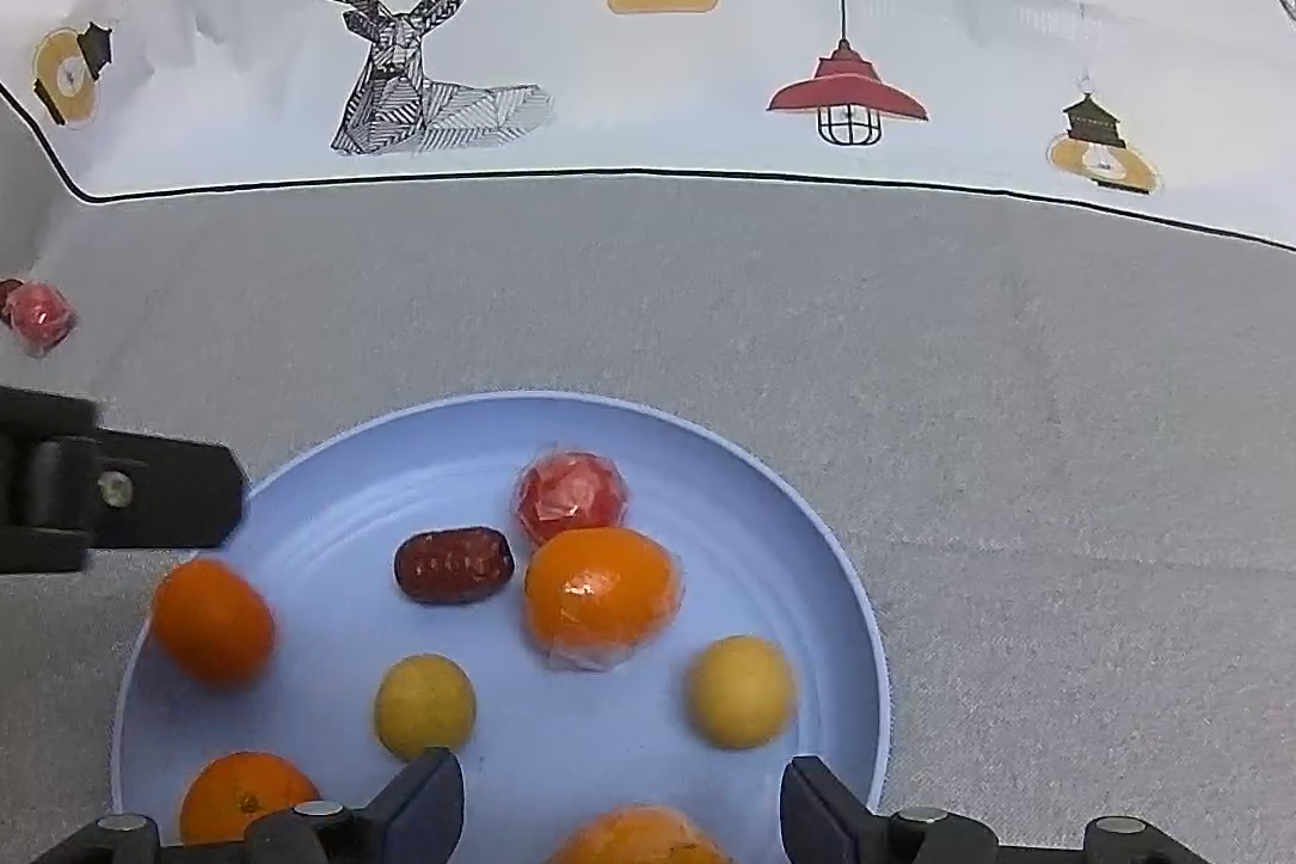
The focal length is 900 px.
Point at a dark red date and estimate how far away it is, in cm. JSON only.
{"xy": [453, 565], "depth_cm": 24.2}
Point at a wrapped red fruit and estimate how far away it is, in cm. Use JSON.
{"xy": [572, 494], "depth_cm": 23.9}
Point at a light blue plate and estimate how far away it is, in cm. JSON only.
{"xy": [798, 526], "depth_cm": 23.8}
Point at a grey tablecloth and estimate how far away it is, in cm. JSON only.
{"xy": [1109, 503], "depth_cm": 26.2}
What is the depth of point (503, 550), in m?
0.245
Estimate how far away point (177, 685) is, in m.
0.227
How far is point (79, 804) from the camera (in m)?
0.219
